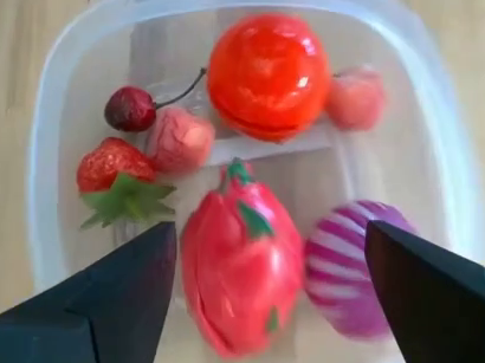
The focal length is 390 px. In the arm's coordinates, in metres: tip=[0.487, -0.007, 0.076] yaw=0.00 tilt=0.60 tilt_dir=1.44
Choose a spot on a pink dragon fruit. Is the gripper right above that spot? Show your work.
Pink dragon fruit: pixel (240, 257)
Where the gripper would land: (264, 242)
Offset right in the image ≈ -0.008 m
Offset up in the image ≈ -0.005 m
Image right, in the arm's axes = (cos(yaw), sin(yaw)) = (cos(0.00), sin(0.00)) = (1.000, 0.000)
Image up, in the arm's axes = (-sin(yaw), cos(yaw)) = (0.000, 1.000)
Move = offset right × image right + offset up × image up = -0.008 × (1.000, 0.000) + (-0.005) × (0.000, 1.000) = (-0.008, -0.005) m
Goal = tip + move = (0.487, -0.007) + (-0.008, -0.005) = (0.479, -0.012) m
Distance to move = √((-0.008)² + (-0.005)²) = 0.009 m
Lined up (within 0.02 m)? 0.009 < 0.02, so yes
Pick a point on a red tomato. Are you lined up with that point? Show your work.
Red tomato: pixel (269, 58)
Where the gripper would land: (264, 242)
Offset right in the image ≈ 0.003 m
Offset up in the image ≈ 0.071 m
Image right, in the arm's axes = (cos(yaw), sin(yaw)) = (cos(0.00), sin(0.00)) = (1.000, 0.000)
Image up, in the arm's axes = (-sin(yaw), cos(yaw)) = (0.000, 1.000)
Move = offset right × image right + offset up × image up = 0.003 × (1.000, 0.000) + 0.071 × (0.000, 1.000) = (0.003, 0.071) m
Goal = tip + move = (0.487, -0.007) + (0.003, 0.071) = (0.490, 0.064) m
Distance to move = √(0.003² + 0.071²) = 0.071 m
Lined up (within 0.02 m)? 0.071 ≥ 0.02, so no
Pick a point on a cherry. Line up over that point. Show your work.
Cherry: pixel (134, 108)
Where the gripper would land: (264, 242)
Offset right in the image ≈ -0.052 m
Offset up in the image ≈ 0.058 m
Image right, in the arm's axes = (cos(yaw), sin(yaw)) = (cos(0.00), sin(0.00)) = (1.000, 0.000)
Image up, in the arm's axes = (-sin(yaw), cos(yaw)) = (0.000, 1.000)
Move = offset right × image right + offset up × image up = -0.052 × (1.000, 0.000) + 0.058 × (0.000, 1.000) = (-0.052, 0.058) m
Goal = tip + move = (0.487, -0.007) + (-0.052, 0.058) = (0.435, 0.051) m
Distance to move = √((-0.052)² + 0.058²) = 0.078 m
Lined up before the move (within 0.02 m)? 0.078 ≥ 0.02, so no
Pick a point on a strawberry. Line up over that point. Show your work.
Strawberry: pixel (116, 173)
Where the gripper would land: (264, 242)
Offset right in the image ≈ -0.056 m
Offset up in the image ≈ 0.028 m
Image right, in the arm's axes = (cos(yaw), sin(yaw)) = (cos(0.00), sin(0.00)) = (1.000, 0.000)
Image up, in the arm's axes = (-sin(yaw), cos(yaw)) = (0.000, 1.000)
Move = offset right × image right + offset up × image up = -0.056 × (1.000, 0.000) + 0.028 × (0.000, 1.000) = (-0.056, 0.028) m
Goal = tip + move = (0.487, -0.007) + (-0.056, 0.028) = (0.431, 0.021) m
Distance to move = √((-0.056)² + 0.028²) = 0.063 m
Lined up before the move (within 0.02 m)? 0.063 ≥ 0.02, so no
